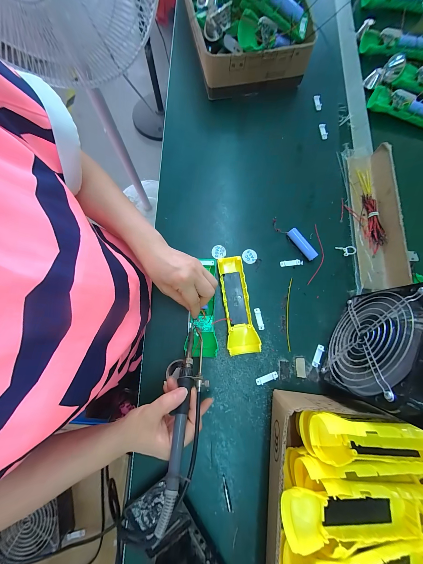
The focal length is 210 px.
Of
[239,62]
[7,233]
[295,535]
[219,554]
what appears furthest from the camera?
[239,62]

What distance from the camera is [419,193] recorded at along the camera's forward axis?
0.77m

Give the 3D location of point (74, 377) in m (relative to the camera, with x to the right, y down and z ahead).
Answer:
(-0.129, 0.089, 0.194)

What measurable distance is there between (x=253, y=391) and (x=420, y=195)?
3.171ft

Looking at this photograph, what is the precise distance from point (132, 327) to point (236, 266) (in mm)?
198

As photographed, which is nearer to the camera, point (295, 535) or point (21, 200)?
point (21, 200)

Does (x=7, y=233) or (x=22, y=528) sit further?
(x=22, y=528)

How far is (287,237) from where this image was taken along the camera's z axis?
39.3 centimetres

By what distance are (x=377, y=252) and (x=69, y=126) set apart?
0.51 m

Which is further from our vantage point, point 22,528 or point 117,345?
point 22,528

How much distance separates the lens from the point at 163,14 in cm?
149.1

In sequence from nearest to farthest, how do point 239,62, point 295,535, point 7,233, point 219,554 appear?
point 7,233
point 295,535
point 219,554
point 239,62

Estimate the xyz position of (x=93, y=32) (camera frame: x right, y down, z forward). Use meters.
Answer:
(-0.258, -0.547, 0.454)

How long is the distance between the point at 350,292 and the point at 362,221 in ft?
0.47

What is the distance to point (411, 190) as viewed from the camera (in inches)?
30.62

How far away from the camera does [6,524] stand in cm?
23.9

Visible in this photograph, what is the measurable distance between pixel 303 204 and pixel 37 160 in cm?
41.0

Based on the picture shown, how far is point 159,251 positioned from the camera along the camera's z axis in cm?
28.9

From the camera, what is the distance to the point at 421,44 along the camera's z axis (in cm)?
50.8

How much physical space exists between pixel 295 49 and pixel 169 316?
1.861ft

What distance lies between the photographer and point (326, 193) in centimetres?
42.1

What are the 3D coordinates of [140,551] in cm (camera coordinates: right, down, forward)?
(-10.3, 39.2, 30.2)

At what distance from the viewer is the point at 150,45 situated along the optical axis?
114.5 cm
